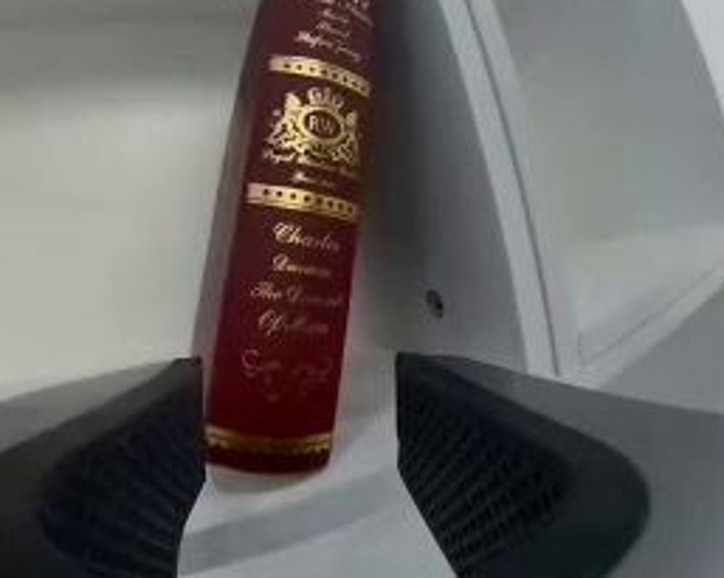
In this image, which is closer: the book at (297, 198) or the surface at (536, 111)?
book at (297, 198)
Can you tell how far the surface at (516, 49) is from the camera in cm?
43.2
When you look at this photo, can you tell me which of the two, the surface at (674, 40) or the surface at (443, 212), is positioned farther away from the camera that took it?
surface at (674, 40)
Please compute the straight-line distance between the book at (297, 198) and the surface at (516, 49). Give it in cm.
43.3
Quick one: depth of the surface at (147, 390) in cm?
7.7
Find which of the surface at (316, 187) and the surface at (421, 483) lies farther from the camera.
surface at (316, 187)
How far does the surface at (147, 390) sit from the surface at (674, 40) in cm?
44.0
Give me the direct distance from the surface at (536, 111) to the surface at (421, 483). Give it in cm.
45.9
